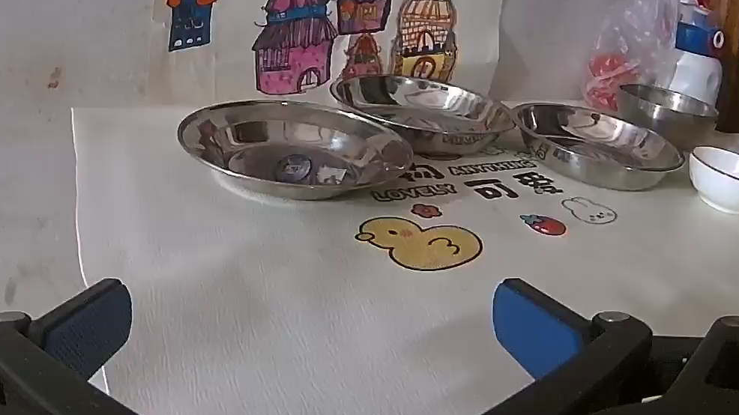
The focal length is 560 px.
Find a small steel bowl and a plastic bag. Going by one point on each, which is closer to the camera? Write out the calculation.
Small steel bowl: at (303, 151), depth ≈ 41.0 cm
Plastic bag: at (636, 40), depth ≈ 57.0 cm
Compare the depths: 41.0 < 57.0
Closer: small steel bowl
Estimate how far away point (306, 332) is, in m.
0.227
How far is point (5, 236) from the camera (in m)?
0.466
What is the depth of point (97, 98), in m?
0.462
